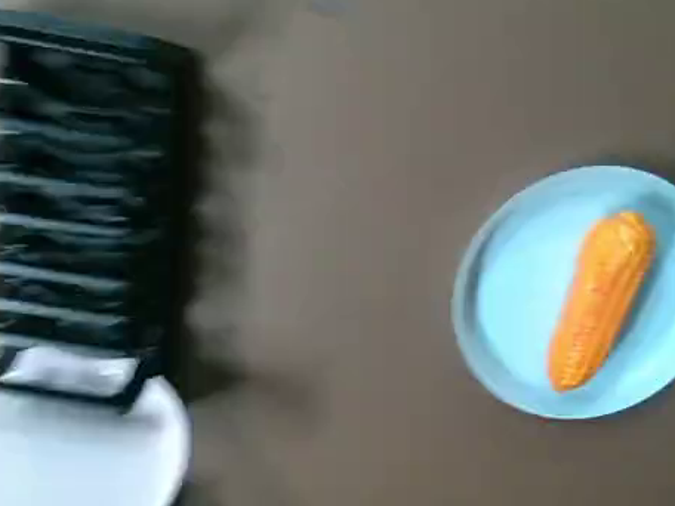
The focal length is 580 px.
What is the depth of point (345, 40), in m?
0.361
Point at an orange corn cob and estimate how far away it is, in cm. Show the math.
Location: (615, 259)
Edges: (555, 388), (635, 213)
Apparent span = sqrt((635 - 555)^2 + (388 - 213)^2) = 192 px
Physical span ≈ 13.1 cm
Depth = focal length * physical span / apparent span = 580 * 13.1 / 192 = 39.6 cm
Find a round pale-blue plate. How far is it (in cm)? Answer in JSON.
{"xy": [515, 274], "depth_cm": 41.0}
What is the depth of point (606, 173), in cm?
37.5
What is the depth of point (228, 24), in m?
0.358
